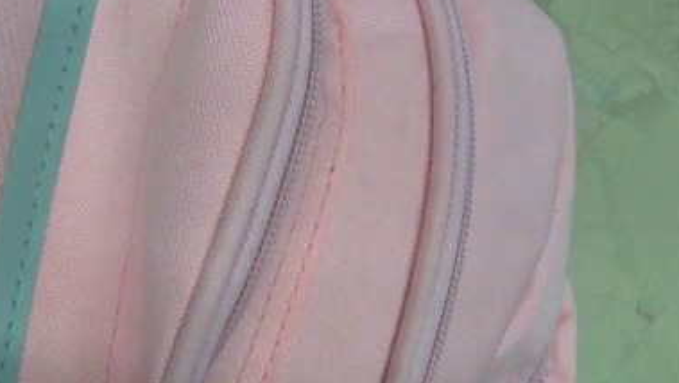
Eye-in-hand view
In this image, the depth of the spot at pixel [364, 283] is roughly 16.9 cm.
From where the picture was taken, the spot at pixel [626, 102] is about 40.2 cm away.
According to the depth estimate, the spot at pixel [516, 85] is 19.3 cm from the camera.
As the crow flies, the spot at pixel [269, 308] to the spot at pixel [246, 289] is 1.0 cm.
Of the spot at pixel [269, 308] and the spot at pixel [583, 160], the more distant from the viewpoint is the spot at pixel [583, 160].
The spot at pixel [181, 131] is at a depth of 15.2 cm.
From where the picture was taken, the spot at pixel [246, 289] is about 15.2 cm away.
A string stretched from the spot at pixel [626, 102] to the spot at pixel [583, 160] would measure 3.4 cm.
